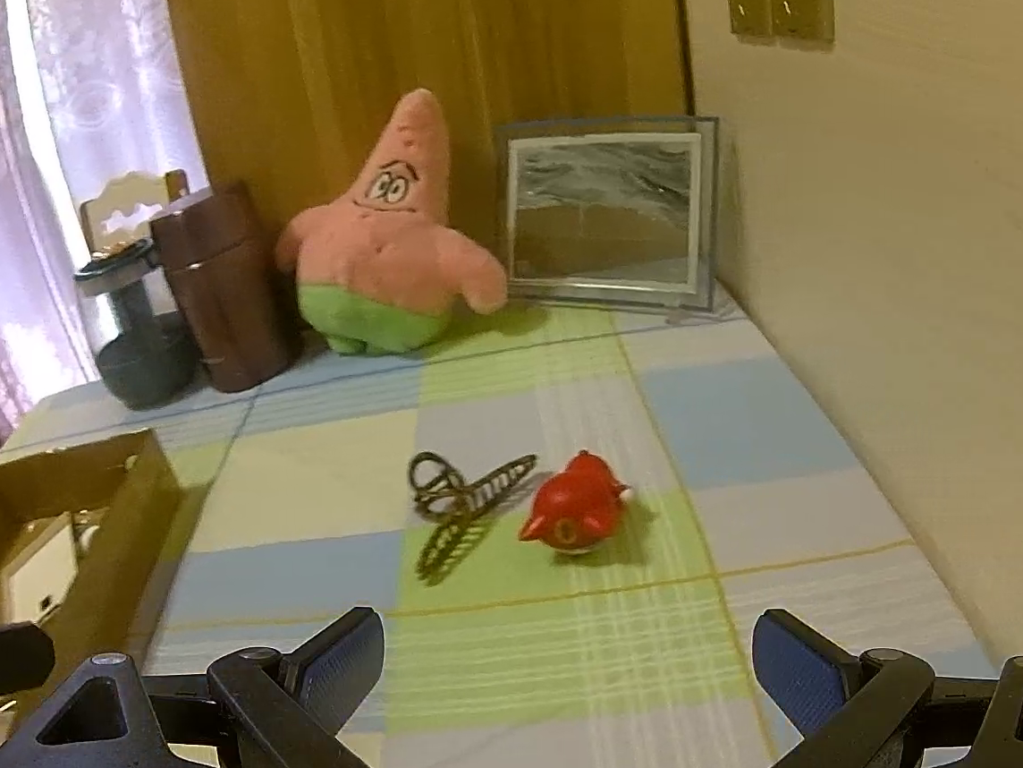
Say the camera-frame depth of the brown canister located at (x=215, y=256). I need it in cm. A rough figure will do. about 54 cm
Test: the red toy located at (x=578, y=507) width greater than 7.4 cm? no
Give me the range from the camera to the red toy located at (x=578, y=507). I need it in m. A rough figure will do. about 0.35 m
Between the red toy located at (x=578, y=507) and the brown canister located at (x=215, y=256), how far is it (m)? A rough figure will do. about 0.44 m
